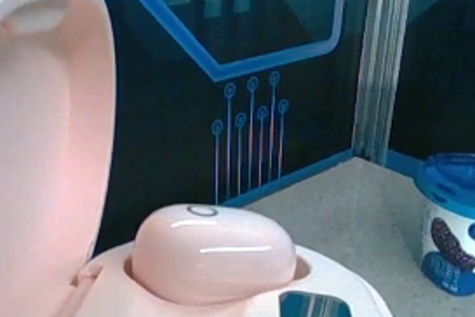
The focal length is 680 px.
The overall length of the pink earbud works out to 2 centimetres.
